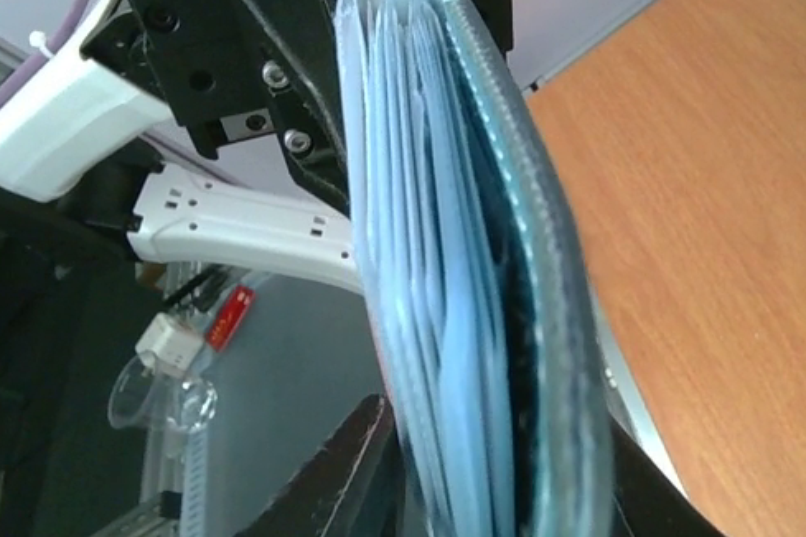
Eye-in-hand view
[request] Robot: what's my move to the holder @ (x=496, y=234) in my own frame, on all axes (centimeters)? No need to be exact.
[reply] 0 centimeters right, then 4 centimeters up, then 1 centimeter back
